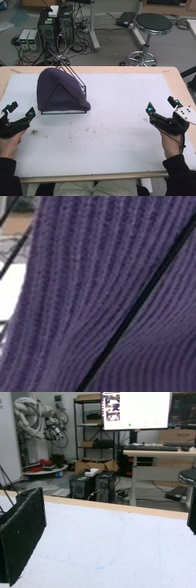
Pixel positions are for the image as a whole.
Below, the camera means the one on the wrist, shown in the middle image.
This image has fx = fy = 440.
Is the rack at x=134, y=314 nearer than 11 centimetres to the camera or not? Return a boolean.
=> false
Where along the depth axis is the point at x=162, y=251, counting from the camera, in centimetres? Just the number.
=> 18.5
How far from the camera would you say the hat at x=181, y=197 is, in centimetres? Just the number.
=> 17.6
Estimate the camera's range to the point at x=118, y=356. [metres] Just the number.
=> 0.233
